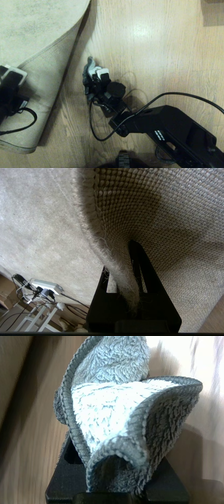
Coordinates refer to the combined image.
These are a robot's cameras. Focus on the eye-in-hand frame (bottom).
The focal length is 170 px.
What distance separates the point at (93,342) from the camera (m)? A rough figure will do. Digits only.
0.11
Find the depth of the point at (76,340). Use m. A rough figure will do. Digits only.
0.20
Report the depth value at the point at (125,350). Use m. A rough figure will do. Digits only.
0.12
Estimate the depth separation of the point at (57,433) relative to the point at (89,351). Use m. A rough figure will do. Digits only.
0.09
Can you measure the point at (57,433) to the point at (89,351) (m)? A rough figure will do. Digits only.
0.12
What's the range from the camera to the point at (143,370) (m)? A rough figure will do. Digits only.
0.12
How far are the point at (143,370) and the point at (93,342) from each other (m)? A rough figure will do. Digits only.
0.04
